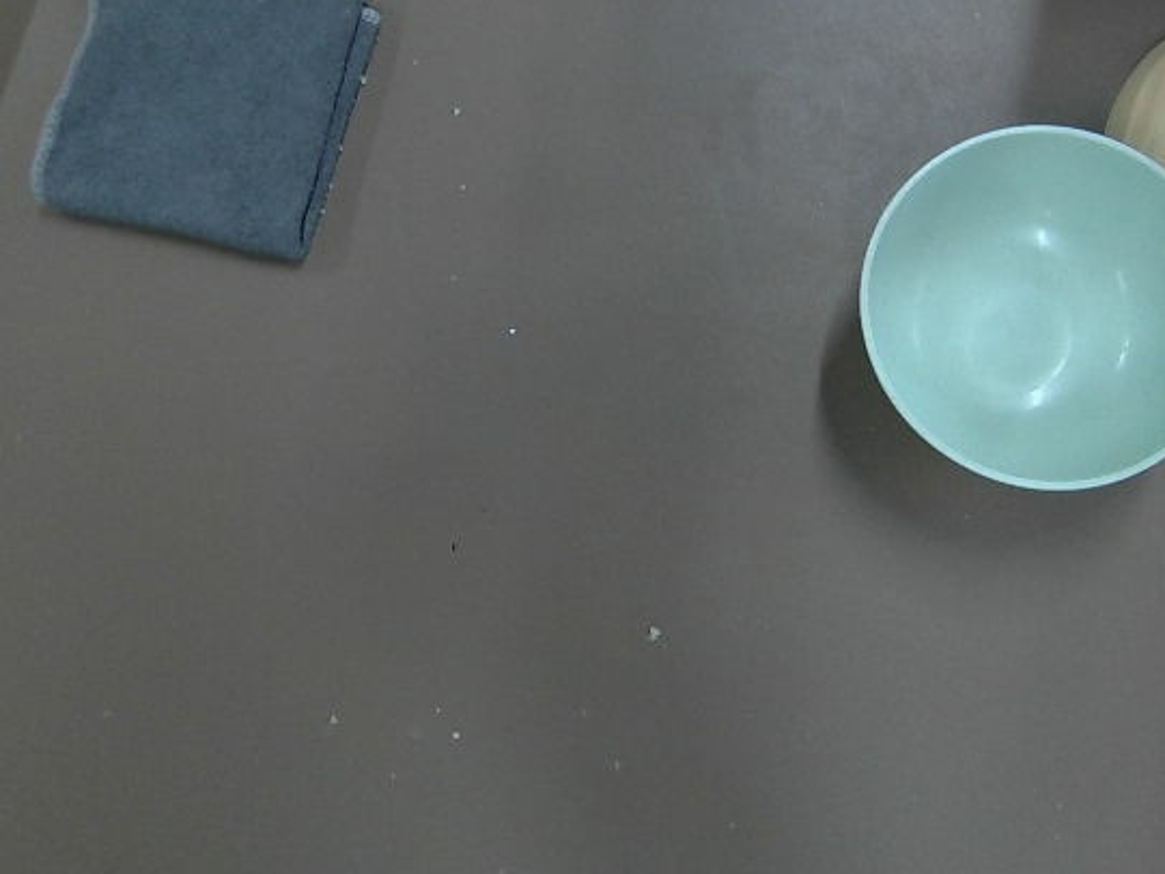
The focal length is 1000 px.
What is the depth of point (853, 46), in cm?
43.7
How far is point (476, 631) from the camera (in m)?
0.405
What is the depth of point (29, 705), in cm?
40.7
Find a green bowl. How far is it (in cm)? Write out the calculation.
Location: (1049, 302)
Edge pixels: (1048, 128), (1048, 489)
Apparent size = 489 − 128 = 361 px
True size ≈ 13.4 cm
Distance = focal length × true size / apparent size = 1000 × 13.4 / 361 = 37.1 cm
